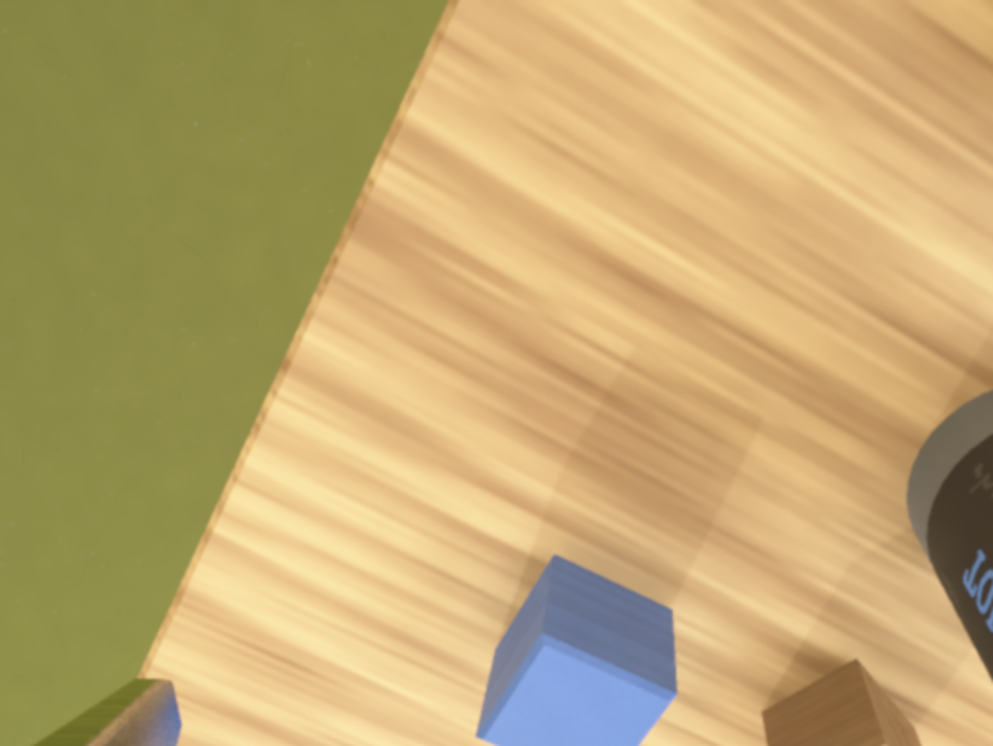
**On which side, left or right, of the fingers is the surface at <398, 620>?**
left

**What is the separation between the fingertips and the block near <580, 674>? Answer in centimeters. Just the number.**
9.5

**Still short of the surface at <398, 620> after the jaws advance 6.5 cm straight ahead? True or false?**
True.

